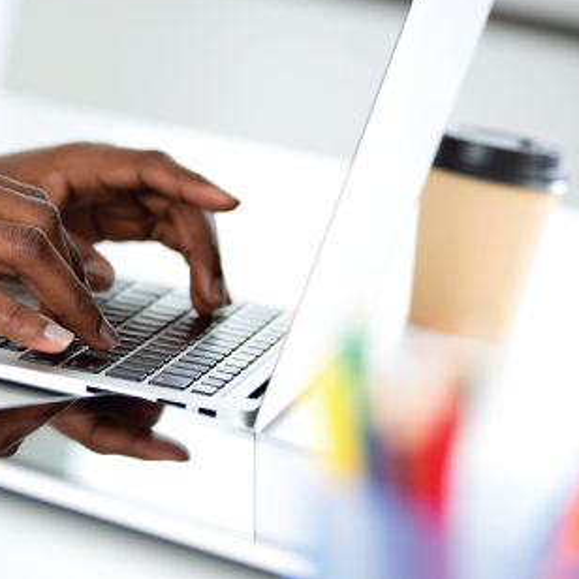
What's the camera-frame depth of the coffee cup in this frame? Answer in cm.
80.1
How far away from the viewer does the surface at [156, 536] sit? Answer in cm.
50.0
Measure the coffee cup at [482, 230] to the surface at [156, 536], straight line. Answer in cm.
37.1
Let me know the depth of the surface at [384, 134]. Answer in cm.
54.0
